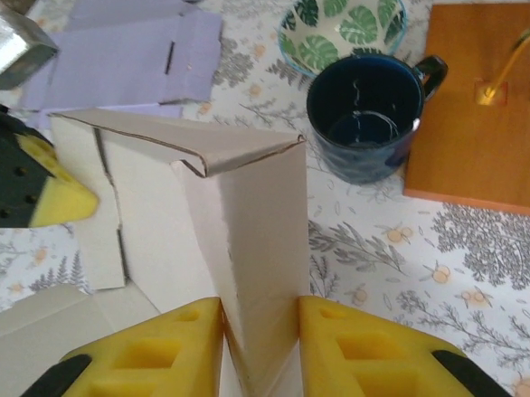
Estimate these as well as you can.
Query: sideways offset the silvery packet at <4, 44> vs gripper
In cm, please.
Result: 13.8 left
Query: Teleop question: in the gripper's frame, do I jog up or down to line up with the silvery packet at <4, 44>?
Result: up
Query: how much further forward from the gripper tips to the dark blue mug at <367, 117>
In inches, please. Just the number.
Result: 10.7
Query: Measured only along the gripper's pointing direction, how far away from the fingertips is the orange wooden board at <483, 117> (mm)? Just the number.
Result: 234
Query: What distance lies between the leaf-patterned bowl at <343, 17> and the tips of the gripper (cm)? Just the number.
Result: 37.5
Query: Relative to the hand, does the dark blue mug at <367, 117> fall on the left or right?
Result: right
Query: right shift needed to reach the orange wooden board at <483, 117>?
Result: yes
